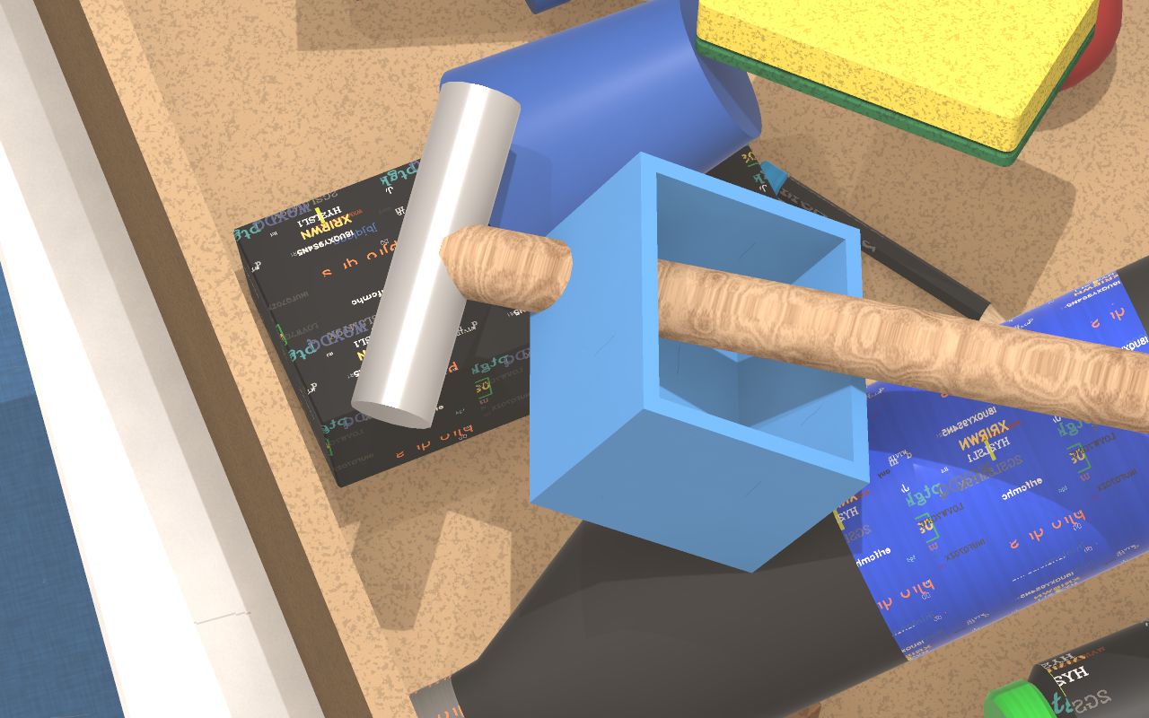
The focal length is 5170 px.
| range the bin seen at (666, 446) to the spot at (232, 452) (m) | 0.2 |
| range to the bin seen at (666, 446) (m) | 1.6 |
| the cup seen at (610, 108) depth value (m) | 1.7 |
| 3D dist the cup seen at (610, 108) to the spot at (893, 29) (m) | 0.1 |
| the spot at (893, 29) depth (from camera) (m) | 1.7 |
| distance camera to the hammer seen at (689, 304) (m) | 1.6 |
